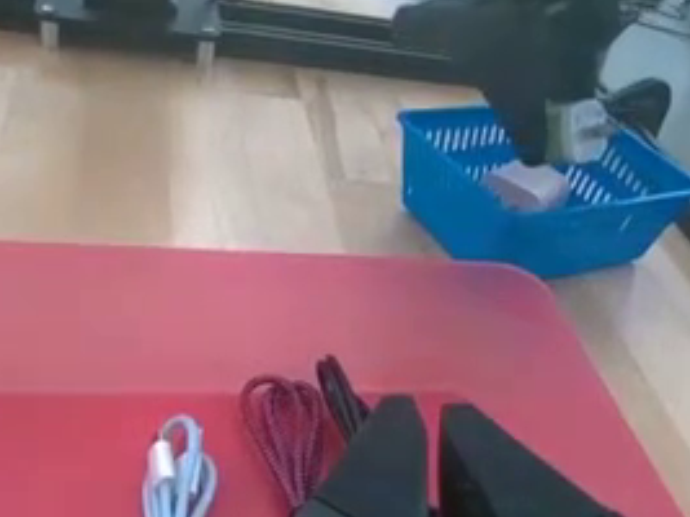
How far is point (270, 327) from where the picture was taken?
13.54 inches

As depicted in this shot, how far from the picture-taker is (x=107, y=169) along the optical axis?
483 millimetres

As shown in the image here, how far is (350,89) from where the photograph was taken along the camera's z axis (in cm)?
64.0

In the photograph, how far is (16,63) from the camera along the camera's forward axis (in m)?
0.567

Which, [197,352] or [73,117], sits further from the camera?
[73,117]

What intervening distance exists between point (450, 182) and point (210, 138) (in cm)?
16.4

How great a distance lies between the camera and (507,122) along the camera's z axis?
17.94 inches

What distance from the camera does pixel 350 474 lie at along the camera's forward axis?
3.20 inches

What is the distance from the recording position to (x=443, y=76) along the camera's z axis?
0.684m

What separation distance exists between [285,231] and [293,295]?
134 millimetres

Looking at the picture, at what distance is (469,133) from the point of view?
1.728 ft

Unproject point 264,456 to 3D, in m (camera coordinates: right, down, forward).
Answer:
(-0.031, 0.078, 0.328)

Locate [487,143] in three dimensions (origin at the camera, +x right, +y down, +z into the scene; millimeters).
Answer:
(91, -72, 538)

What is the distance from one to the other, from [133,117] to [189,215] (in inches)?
4.41

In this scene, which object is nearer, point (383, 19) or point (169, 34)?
point (169, 34)

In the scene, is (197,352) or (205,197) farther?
(205,197)

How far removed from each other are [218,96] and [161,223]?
0.165 m
